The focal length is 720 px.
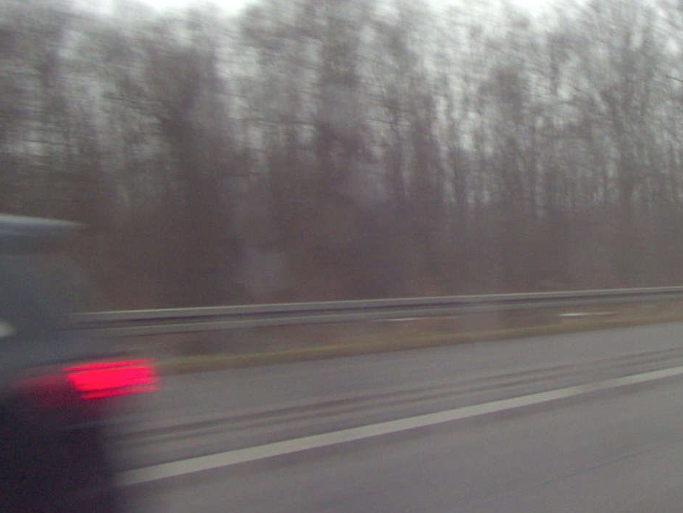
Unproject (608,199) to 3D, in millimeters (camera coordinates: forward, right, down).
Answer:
(55752, 21135, -4278)

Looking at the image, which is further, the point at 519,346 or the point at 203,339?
the point at 203,339

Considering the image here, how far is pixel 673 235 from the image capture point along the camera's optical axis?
4858 centimetres

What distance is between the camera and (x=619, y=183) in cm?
5589

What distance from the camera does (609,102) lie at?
5619 centimetres

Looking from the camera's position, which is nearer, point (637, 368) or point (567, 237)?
point (637, 368)

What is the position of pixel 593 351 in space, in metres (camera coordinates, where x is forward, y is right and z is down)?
(10.95, 3.89, 1.41)

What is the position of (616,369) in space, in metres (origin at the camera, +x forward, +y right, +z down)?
(9.20, 3.59, 1.41)

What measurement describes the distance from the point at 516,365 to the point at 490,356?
32.2 inches

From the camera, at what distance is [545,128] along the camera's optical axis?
178 feet

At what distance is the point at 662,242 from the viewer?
49.7 m

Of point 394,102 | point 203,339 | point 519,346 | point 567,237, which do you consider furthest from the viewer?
point 567,237

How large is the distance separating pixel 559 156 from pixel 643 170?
6.38 metres

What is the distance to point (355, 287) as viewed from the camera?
94.0 ft

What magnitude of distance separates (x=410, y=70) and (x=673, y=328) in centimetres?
1380

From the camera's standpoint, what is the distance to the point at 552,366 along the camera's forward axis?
955cm

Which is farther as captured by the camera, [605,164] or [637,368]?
[605,164]

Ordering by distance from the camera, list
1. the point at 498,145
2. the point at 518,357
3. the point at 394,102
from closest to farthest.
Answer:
the point at 518,357, the point at 498,145, the point at 394,102

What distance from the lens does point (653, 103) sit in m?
58.0

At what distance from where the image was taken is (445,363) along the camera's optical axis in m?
9.63

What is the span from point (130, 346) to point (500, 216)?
33.8ft

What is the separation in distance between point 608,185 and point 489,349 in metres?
48.9

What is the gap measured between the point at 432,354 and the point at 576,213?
4639cm
